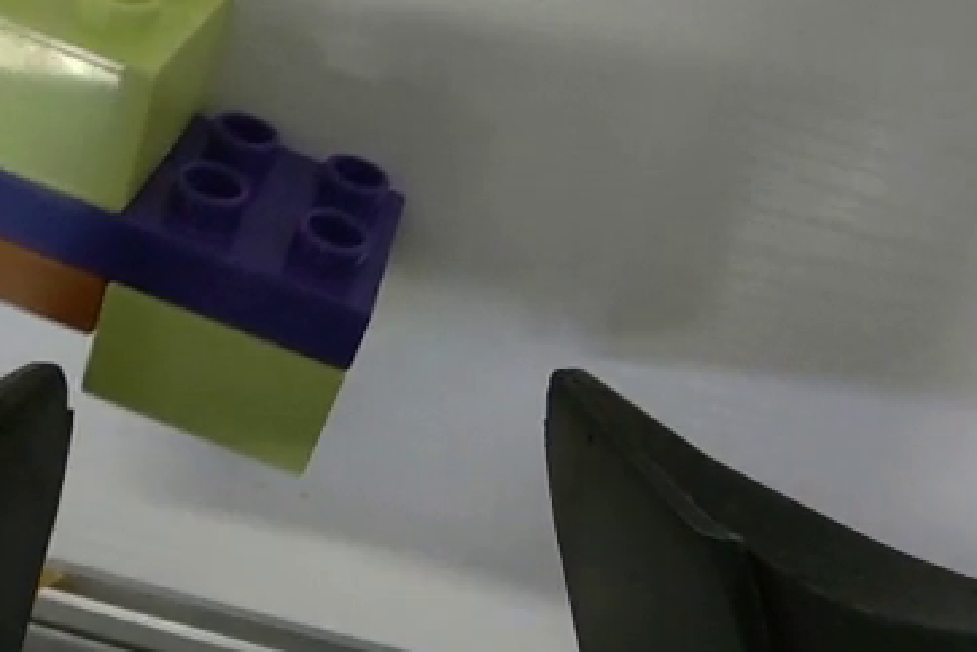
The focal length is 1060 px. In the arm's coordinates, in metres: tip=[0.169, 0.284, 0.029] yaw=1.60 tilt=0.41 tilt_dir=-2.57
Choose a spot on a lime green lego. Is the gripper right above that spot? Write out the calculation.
Lime green lego: at (47, 49)
Where the gripper would land: (302, 392)
Gap right in the picture: about -0.023 m
Gap up in the picture: about 0.053 m
Picture right, in the arm's axes = (cos(yaw), sin(yaw)) = (cos(1.60), sin(1.60)) = (-0.029, 1.000)
Picture up, in the arm's axes = (-sin(yaw), cos(yaw)) = (-1.000, -0.029)
Move = gap right * picture right + gap up * picture up = -0.023 * (-0.029, 1.000) + 0.053 * (-1.000, -0.029) = (-0.052, -0.025) m
New position = tip + move = (0.169, 0.284) + (-0.052, -0.025) = (0.117, 0.259) m
Length of the move = sqrt((-0.052)^2 + (-0.025)^2) = 0.058 m
Lined up (within 0.02 m)? 0.058 >= 0.02, so no
